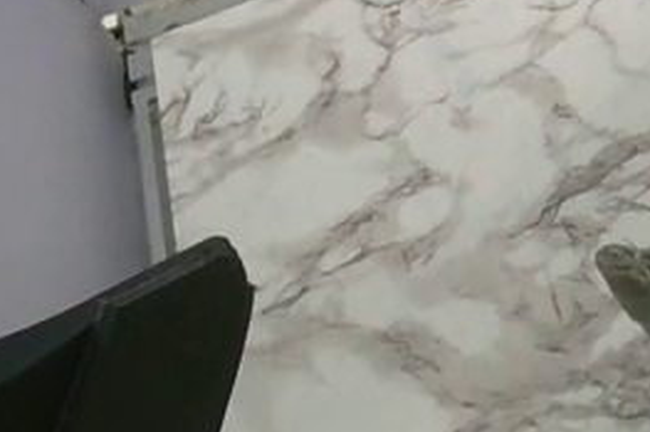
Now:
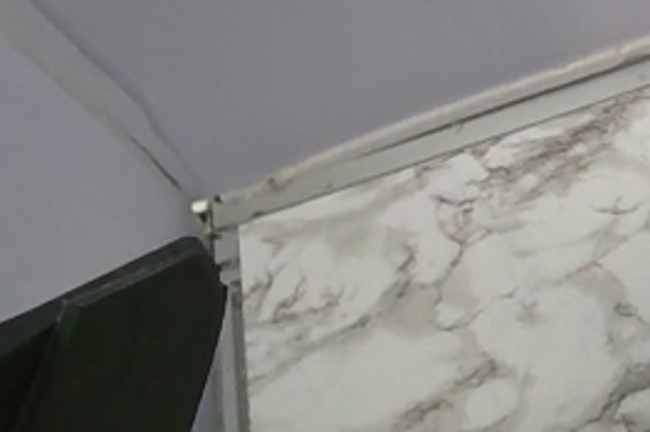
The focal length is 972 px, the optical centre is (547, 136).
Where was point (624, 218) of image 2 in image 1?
[561, 14]
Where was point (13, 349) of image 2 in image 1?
on the gripper
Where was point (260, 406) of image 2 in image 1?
[185, 224]
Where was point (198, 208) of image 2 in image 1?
[109, 23]
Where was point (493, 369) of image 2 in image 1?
[426, 177]
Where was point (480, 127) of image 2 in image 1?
out of view
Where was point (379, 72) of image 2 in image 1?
out of view
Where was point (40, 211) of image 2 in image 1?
out of view
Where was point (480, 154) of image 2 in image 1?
out of view
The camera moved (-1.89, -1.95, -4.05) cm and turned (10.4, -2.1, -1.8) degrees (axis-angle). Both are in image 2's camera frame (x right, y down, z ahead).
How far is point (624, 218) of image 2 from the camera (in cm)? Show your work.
Match in image 1: (561, 14)
Lens distortion: small
Corrected for the turn = (561, 14) rotated by (-10.4, 2.1, 1.8) degrees = (598, 192)
Parallax in x = 598 - 624 = -26 px
Pixels from centre = 598 - 547 = 51 px
Depth = (focal length * move right - pixels from centre * move ahead) / parallax = (972 * (-1.89) - 51 * (-4.05)) / (-26) = (-1837.08 - (-206.55)) / (-26) = -1630.53 / (-26) = 62.7 cm
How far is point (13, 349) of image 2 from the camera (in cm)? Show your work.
Match in image 1: it moves with the camera, so can't triangulate
Estimated depth ~ 9.6 cm
